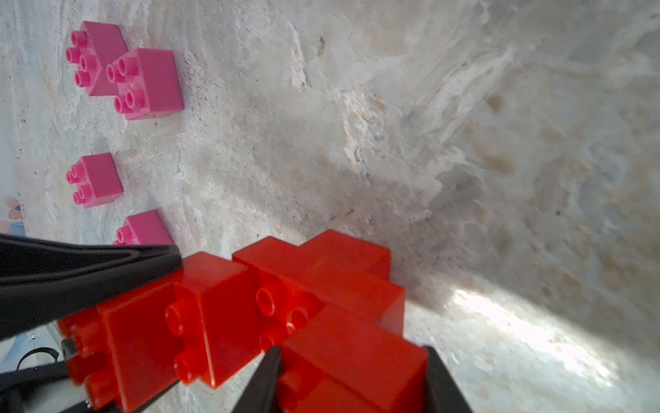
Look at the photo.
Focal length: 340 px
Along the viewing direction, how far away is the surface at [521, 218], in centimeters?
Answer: 9.8 cm, roughly.
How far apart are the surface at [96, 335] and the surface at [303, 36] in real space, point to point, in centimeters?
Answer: approx 11.6 cm
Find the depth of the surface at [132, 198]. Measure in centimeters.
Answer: Somewhere near 27.2 cm.
